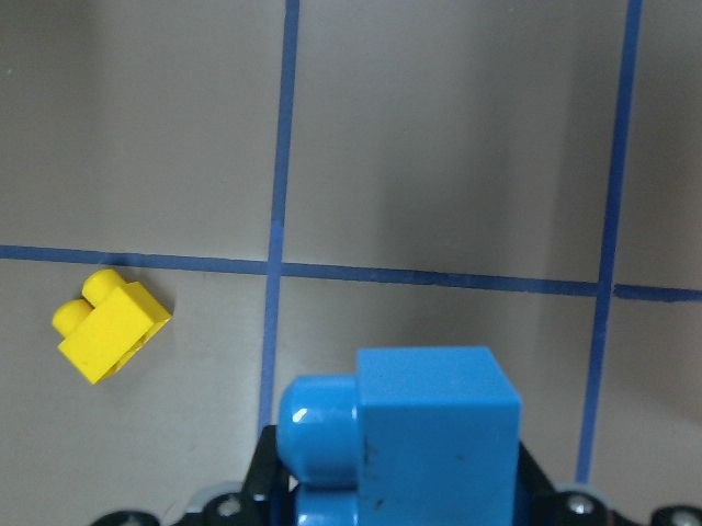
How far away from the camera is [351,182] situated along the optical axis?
370mm

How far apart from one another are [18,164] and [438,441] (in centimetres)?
39.5

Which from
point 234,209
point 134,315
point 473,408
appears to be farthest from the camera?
point 234,209

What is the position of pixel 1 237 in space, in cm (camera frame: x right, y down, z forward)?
(-26.6, -2.1, 38.3)

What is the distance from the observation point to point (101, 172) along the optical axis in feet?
1.236

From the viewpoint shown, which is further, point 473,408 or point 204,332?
point 204,332

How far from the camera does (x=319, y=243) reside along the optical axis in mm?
374

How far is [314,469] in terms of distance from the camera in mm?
122

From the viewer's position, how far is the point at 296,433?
12.1cm

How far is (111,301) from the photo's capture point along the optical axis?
1.152 ft

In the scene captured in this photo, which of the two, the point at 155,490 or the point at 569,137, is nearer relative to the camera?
the point at 569,137

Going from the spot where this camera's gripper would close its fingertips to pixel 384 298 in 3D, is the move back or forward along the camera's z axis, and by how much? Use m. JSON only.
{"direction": "forward", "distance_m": 0.214}

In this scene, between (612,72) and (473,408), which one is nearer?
(473,408)

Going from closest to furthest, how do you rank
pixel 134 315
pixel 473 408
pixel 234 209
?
pixel 473 408, pixel 134 315, pixel 234 209

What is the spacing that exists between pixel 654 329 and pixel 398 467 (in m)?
0.328

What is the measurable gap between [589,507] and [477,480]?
0.077 feet

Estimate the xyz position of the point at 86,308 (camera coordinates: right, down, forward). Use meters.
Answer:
(-0.192, 0.031, 0.365)

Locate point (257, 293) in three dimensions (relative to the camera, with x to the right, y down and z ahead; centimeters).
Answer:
(-7.2, 2.1, 37.8)

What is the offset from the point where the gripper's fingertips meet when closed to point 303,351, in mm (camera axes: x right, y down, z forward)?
(-50, 7, 219)

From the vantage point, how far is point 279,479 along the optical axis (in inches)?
5.13

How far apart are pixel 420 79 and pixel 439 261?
131mm

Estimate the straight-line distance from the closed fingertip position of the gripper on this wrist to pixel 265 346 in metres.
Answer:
0.233

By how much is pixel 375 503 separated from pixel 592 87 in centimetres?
34.4

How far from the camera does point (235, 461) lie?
1.266 ft

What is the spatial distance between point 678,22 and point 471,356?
353 millimetres

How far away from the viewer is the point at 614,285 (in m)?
0.367

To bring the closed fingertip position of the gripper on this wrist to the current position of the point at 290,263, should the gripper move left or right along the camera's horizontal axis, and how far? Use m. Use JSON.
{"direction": "left", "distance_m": 0.059}
